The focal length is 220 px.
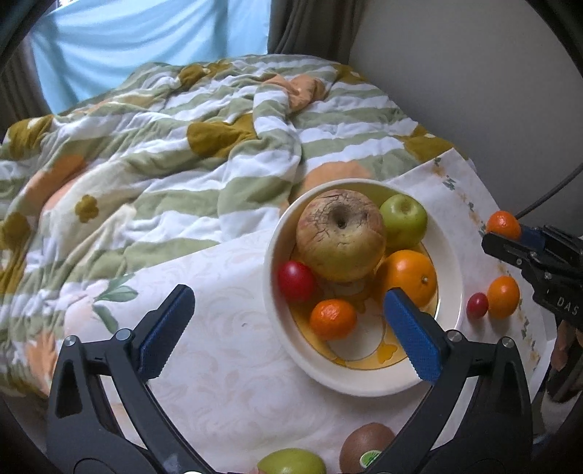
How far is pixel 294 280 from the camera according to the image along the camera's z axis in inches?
6.39

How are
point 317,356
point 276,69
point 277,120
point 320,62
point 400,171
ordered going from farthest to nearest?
point 320,62
point 276,69
point 277,120
point 400,171
point 317,356

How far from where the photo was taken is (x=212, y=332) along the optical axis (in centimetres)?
16.3

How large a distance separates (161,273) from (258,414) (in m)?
0.157

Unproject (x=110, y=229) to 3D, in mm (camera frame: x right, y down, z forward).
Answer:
(-386, 13, 370)

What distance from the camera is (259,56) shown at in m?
0.834

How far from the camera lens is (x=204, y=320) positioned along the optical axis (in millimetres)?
167

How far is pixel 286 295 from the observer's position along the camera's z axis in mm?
165

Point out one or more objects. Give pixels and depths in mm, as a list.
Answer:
- striped quilt (153, 152): 444 mm
- bowl (450, 255): 192 mm

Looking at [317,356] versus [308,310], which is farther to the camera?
[308,310]

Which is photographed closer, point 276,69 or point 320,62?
point 276,69

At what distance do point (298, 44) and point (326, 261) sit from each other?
1.271 m

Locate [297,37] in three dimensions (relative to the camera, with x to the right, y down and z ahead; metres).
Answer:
(0.037, -0.995, 0.900)

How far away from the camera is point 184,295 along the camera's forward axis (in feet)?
0.315

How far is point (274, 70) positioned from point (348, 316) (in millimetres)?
931

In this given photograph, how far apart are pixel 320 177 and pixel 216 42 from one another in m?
1.079

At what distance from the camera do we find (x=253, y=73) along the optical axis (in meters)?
0.690

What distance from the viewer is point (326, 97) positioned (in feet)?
2.290
